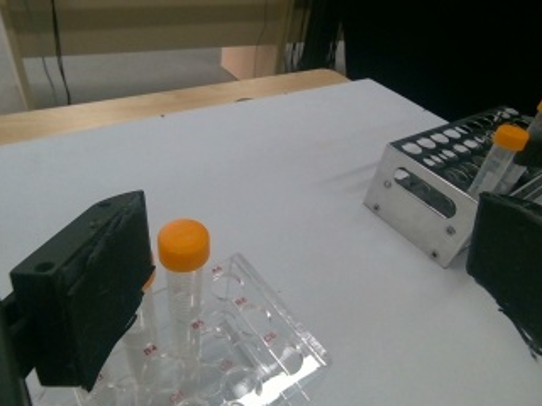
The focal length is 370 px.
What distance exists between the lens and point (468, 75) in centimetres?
110.1

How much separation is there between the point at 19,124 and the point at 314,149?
0.35 meters

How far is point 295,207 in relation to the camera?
0.36 m

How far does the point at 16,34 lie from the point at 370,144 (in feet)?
4.52

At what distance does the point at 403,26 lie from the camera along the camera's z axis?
1257mm

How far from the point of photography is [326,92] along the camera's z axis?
0.59 meters

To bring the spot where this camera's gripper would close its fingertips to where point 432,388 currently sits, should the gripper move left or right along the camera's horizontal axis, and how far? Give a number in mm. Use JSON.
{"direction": "right", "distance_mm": 98}

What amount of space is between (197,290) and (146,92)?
199.1 cm

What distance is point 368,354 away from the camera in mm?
256

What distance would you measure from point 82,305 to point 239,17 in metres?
1.79

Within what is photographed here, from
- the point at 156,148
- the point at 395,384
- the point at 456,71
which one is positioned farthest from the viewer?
the point at 456,71

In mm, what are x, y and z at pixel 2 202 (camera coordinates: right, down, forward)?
(-228, -1, 309)

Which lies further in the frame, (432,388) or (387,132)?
(387,132)

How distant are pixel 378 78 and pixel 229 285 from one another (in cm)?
141.4

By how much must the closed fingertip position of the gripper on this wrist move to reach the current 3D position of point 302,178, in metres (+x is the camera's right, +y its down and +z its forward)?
(0.024, -0.029, 0.291)

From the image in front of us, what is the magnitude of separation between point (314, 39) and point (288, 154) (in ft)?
4.17

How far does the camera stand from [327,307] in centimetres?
28.1

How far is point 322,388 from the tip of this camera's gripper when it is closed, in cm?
17.0

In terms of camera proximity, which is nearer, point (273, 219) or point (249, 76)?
point (273, 219)

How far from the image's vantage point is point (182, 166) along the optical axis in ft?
1.26

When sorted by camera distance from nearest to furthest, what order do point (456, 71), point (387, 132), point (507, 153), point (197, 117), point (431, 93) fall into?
point (507, 153), point (197, 117), point (387, 132), point (456, 71), point (431, 93)

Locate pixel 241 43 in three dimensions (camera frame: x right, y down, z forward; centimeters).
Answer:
(-13.9, -74.9, 171.6)

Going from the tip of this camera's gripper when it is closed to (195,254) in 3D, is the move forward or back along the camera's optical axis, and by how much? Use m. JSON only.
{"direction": "forward", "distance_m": 0.034}

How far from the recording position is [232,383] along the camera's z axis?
0.524ft

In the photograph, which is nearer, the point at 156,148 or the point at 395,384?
the point at 395,384

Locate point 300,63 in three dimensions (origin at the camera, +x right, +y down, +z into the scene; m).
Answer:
(0.131, -0.621, 1.632)

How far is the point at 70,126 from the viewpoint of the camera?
1.457ft
